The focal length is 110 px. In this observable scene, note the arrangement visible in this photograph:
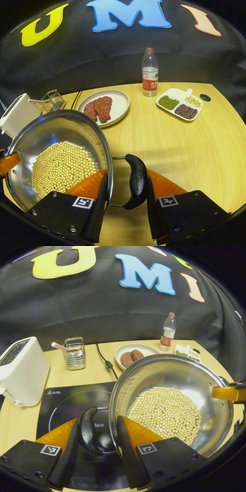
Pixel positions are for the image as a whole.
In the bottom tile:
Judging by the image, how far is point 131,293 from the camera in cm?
41.7

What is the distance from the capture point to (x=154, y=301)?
1.538 ft

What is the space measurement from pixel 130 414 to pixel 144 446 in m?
0.14

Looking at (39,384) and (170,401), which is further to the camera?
(39,384)

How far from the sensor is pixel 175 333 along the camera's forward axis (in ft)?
2.09

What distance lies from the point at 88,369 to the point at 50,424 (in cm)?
27.7

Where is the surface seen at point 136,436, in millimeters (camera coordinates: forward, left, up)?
(92, -18, -77)

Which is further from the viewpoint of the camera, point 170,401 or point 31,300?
point 31,300

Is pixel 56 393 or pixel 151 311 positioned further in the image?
pixel 151 311

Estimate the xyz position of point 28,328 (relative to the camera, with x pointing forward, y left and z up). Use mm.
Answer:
(360, 463, 246)

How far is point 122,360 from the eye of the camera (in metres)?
0.45

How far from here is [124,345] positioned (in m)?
0.51

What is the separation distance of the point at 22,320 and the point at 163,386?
674mm

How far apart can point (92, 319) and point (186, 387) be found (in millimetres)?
497

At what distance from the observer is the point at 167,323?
0.46 metres

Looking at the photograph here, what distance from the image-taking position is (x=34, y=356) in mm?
274

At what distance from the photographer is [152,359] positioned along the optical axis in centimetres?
23.3
